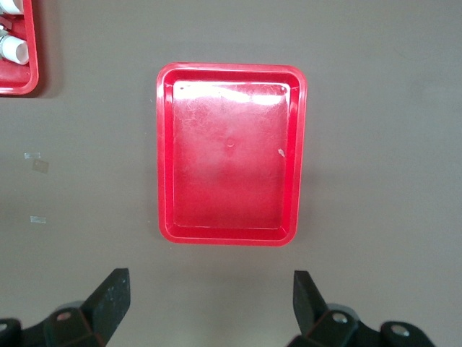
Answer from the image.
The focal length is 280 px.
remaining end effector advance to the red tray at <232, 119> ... 377 mm
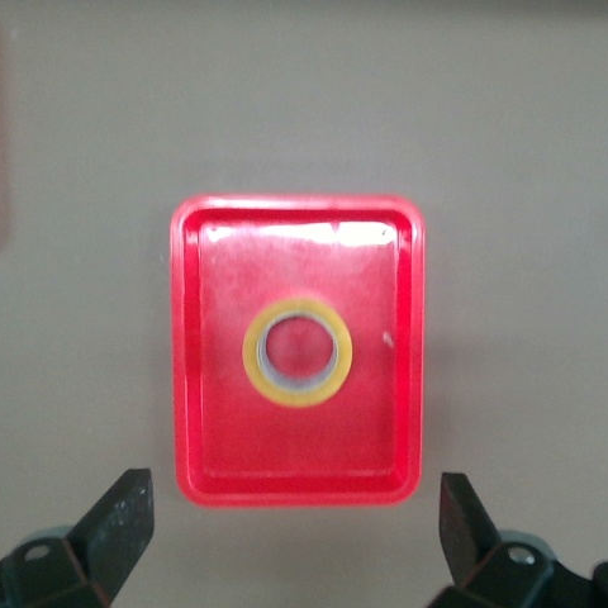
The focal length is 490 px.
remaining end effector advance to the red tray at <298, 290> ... 384 mm
